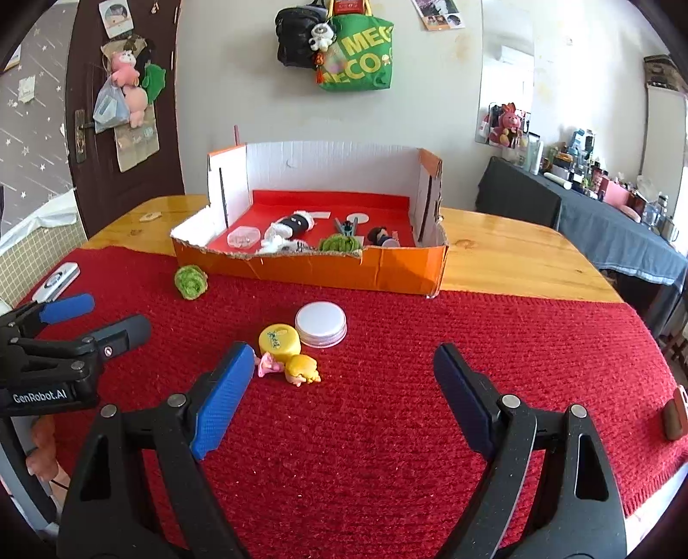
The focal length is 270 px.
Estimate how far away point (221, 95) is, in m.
1.142
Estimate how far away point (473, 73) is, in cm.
88.1
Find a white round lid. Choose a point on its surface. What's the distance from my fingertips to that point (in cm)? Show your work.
Where the fingertips would meet: pixel (344, 347), depth ≈ 12.9 cm
White round lid: pixel (321, 321), depth ≈ 19.5 cm
Ahead = object depth - fingertip depth = 19.5 - 12.9 = 6.6 cm
Right of the fingertips ≈ -1.6 cm
Down from the fingertips ≈ -0.1 cm
Distance = sqrt(ahead^2 + right^2 + down^2) = sqrt(6.6^2 + (-1.6)^2 + (-0.1)^2) = 6.8 cm
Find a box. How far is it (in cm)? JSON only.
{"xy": [335, 171], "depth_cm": 38.6}
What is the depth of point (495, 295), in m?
0.241
